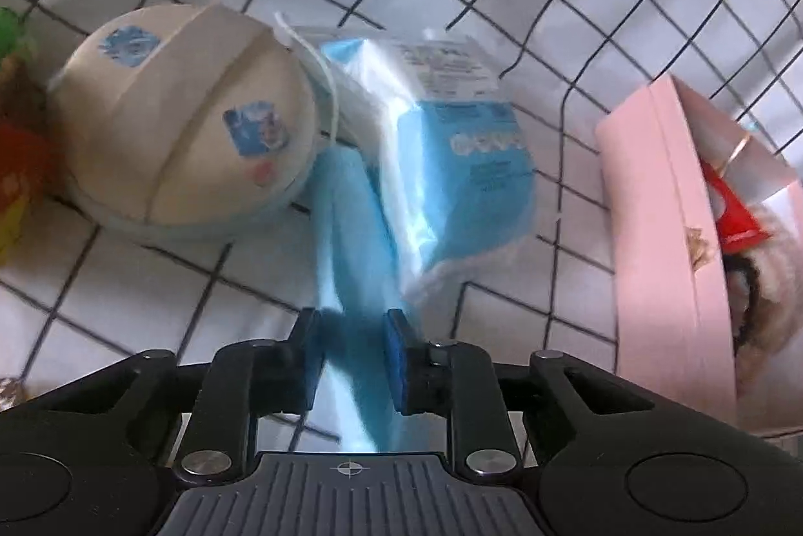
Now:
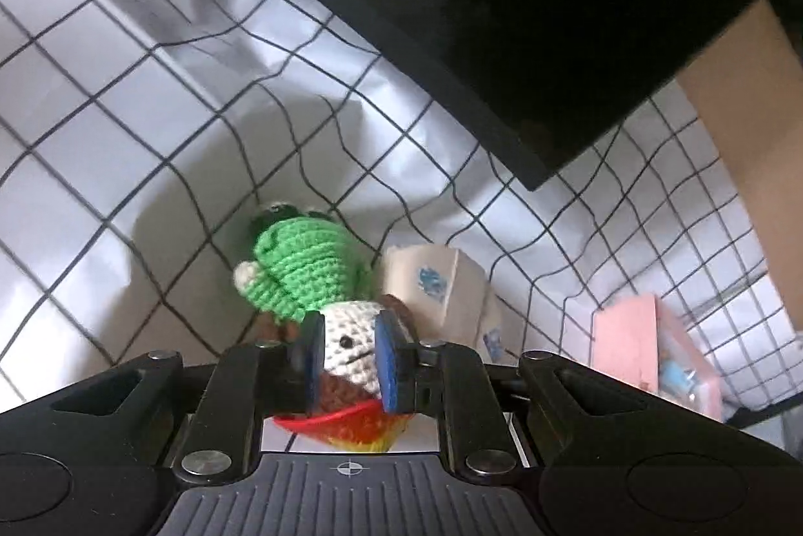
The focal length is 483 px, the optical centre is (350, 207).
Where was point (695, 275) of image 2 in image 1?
[714, 18]
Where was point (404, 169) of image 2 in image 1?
out of view
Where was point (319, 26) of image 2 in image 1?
out of view
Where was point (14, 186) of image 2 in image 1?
out of view
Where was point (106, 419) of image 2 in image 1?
on the gripper
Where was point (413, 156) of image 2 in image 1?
out of view
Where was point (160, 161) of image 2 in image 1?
out of view
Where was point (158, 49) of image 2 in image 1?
out of view
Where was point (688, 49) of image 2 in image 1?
out of view
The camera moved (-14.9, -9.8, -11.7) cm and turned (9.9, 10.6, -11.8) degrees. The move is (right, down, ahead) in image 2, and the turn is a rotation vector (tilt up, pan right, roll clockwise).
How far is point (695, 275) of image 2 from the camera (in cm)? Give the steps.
In image 1: (714, 18)
Lens distortion: too large to triangulate
Estimated depth ≈ 39.4 cm
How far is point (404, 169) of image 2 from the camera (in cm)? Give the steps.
In image 1: out of view, so can't triangulate
Estimated depth ≈ 31.1 cm
